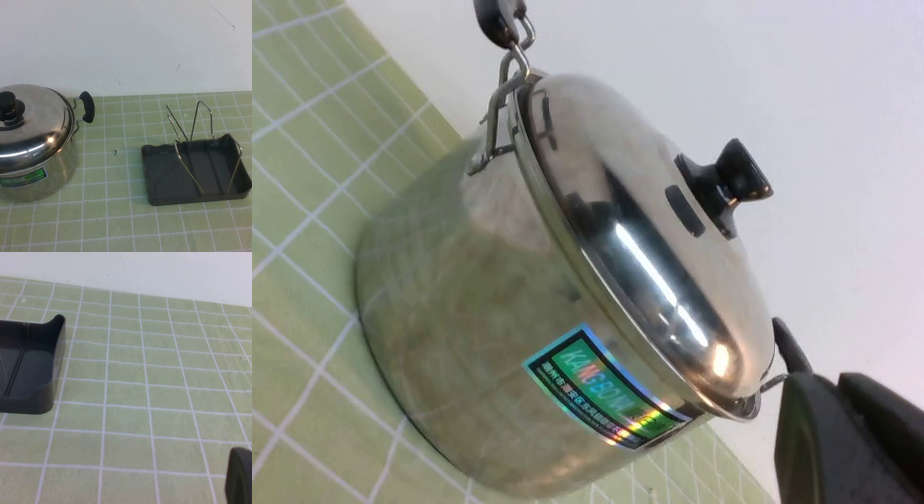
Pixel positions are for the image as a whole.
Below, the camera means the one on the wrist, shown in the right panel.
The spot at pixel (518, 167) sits 300mm from the camera.
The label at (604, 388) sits 300mm from the camera.
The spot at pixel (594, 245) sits 283mm from the camera.
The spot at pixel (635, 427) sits 319mm from the camera.
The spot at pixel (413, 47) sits 568mm from the camera.
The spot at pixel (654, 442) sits 339mm from the camera.
